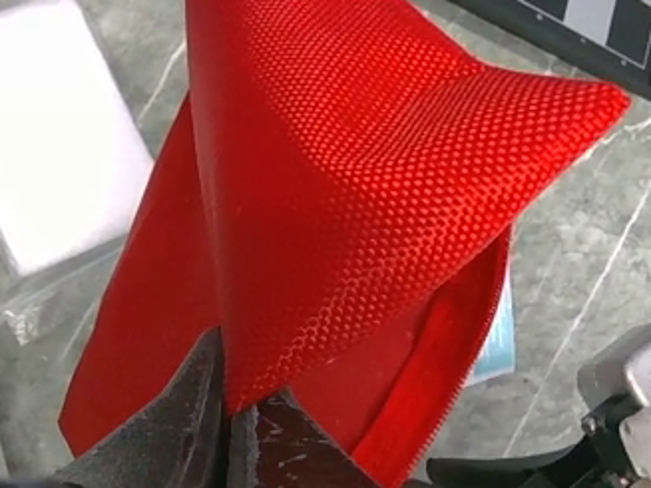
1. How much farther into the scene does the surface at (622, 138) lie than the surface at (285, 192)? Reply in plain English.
My estimate is 38.0 centimetres.
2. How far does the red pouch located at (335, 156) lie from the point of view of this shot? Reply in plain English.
11.0 centimetres.
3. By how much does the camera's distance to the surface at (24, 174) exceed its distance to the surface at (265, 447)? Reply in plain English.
Roughly 19.5 centimetres farther from the camera.
